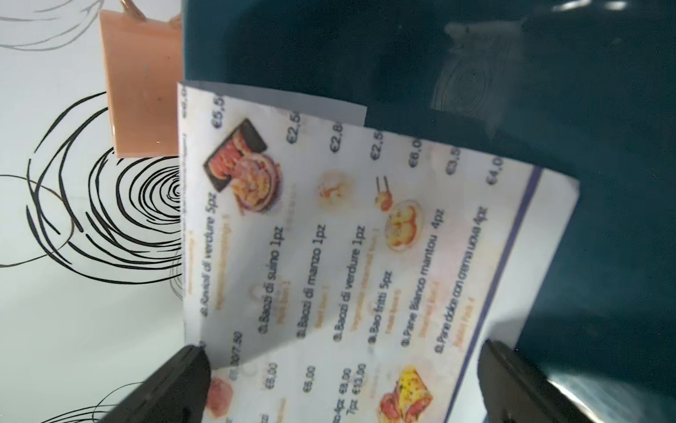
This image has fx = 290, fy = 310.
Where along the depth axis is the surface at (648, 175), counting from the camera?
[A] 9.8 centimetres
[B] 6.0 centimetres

[B]

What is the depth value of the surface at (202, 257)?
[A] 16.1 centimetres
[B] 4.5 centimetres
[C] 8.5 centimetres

[C]

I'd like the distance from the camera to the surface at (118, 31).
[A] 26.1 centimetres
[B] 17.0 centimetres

[B]

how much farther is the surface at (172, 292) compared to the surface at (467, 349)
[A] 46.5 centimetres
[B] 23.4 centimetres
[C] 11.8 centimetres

[A]

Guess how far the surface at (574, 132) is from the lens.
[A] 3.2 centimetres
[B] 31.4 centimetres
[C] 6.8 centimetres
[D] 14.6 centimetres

[C]

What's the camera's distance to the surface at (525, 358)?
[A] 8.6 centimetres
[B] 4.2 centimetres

[A]

